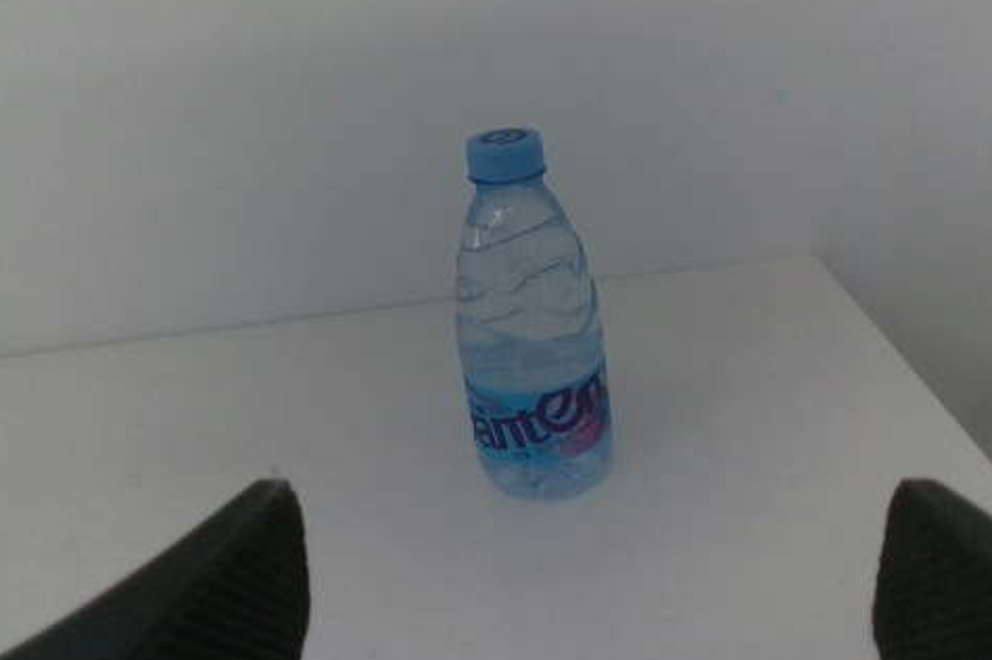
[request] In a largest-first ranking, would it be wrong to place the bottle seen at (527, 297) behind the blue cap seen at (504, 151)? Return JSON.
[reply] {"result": "yes"}
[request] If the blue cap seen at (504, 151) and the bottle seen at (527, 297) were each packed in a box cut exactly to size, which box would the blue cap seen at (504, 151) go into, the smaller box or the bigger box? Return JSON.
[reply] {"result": "the smaller box"}
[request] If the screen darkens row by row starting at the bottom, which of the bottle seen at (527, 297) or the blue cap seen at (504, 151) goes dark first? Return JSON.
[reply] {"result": "the bottle"}
